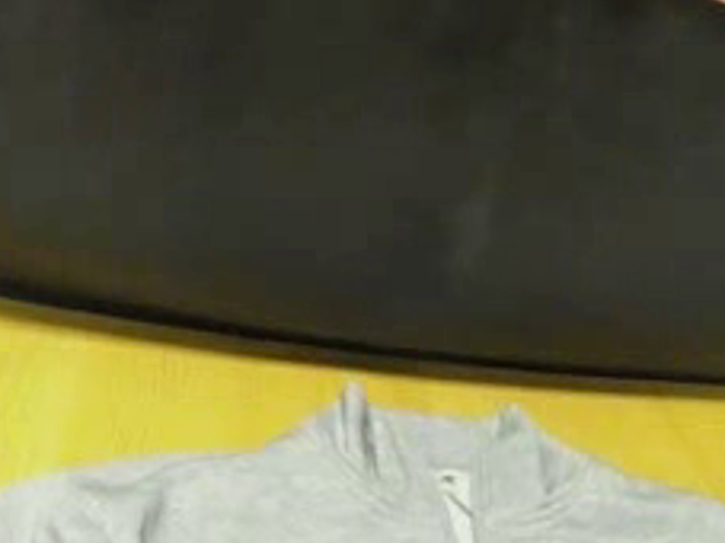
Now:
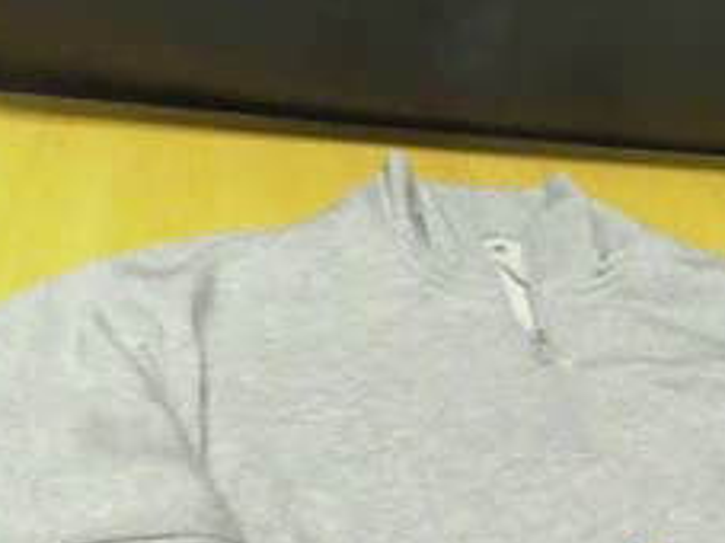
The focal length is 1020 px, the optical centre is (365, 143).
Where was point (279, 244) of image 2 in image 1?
[231, 468]
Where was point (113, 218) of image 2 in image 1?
[73, 432]
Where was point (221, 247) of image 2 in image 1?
[175, 468]
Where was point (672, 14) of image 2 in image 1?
[633, 244]
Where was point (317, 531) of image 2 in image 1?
out of view
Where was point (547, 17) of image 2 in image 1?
[509, 247]
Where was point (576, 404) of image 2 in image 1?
out of view
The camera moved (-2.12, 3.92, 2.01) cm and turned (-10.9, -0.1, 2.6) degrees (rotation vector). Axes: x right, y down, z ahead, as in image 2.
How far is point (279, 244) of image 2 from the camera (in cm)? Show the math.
Same point in image 1: (231, 468)
Lens distortion: too large to triangulate
Estimated depth: about 56.3 cm
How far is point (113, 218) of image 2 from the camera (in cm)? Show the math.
Same point in image 1: (73, 432)
Lens distortion: too large to triangulate
Estimated depth: about 57.5 cm
